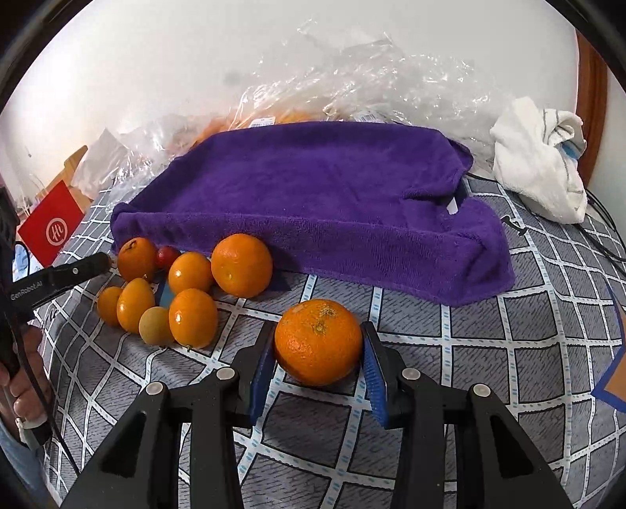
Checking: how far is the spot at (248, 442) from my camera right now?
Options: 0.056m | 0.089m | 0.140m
0.089m

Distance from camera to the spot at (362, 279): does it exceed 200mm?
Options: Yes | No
No

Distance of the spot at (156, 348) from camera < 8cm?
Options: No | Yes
No

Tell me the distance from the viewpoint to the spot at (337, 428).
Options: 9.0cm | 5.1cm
9.0cm

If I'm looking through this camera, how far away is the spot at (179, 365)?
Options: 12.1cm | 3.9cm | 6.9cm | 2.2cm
12.1cm

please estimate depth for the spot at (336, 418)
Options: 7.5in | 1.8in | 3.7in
3.7in

